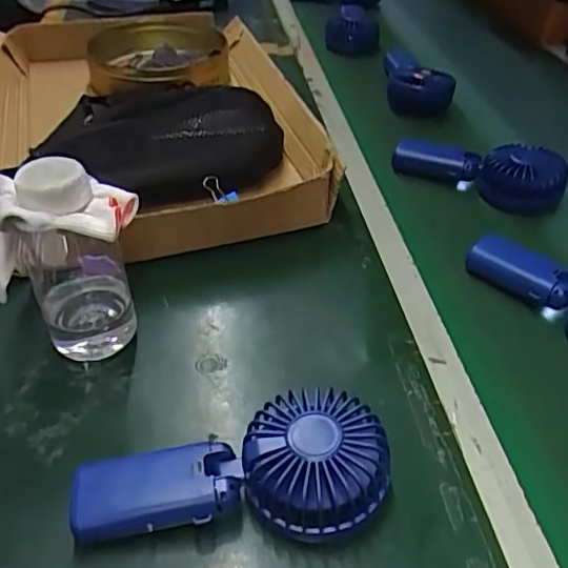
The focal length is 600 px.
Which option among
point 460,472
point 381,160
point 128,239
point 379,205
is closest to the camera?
point 460,472

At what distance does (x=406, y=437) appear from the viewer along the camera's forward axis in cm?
39.9

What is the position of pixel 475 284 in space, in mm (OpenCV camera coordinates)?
(181, 0, 565)

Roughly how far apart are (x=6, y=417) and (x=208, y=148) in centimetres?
33.5

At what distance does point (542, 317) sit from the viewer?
1.747 ft

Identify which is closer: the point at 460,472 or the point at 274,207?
the point at 460,472

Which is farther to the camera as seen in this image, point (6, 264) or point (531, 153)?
point (531, 153)

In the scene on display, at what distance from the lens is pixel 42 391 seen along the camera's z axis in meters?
0.421

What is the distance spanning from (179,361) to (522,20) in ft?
3.990

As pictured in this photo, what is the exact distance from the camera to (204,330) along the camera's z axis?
472 mm

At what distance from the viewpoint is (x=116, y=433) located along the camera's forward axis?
0.401 metres

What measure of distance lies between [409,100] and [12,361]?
60.4 cm

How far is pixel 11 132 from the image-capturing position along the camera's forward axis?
0.721 meters

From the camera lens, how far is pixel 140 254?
1.722 feet

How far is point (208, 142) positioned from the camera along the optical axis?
0.619m

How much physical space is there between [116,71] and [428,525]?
0.614 meters

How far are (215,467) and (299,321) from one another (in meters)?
0.163

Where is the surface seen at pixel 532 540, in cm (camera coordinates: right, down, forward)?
(14.7, 15.2, 35.5)

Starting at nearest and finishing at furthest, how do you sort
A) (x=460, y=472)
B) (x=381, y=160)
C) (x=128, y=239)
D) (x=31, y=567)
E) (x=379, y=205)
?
1. (x=31, y=567)
2. (x=460, y=472)
3. (x=128, y=239)
4. (x=379, y=205)
5. (x=381, y=160)

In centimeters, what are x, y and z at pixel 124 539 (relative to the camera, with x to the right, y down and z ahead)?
(-9.1, 14.6, 34.2)

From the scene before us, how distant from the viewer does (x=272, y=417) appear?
359mm

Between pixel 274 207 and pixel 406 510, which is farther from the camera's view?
pixel 274 207

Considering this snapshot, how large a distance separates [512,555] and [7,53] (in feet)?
2.448
